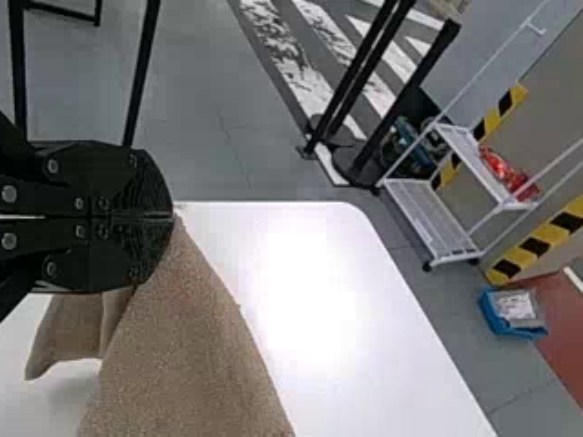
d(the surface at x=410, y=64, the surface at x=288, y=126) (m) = 2.7
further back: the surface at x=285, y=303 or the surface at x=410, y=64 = surface at x=410, y=64
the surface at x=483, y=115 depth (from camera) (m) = 2.1
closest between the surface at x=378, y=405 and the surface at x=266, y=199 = surface at x=378, y=405
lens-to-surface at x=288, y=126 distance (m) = 2.3
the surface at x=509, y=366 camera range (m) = 1.7
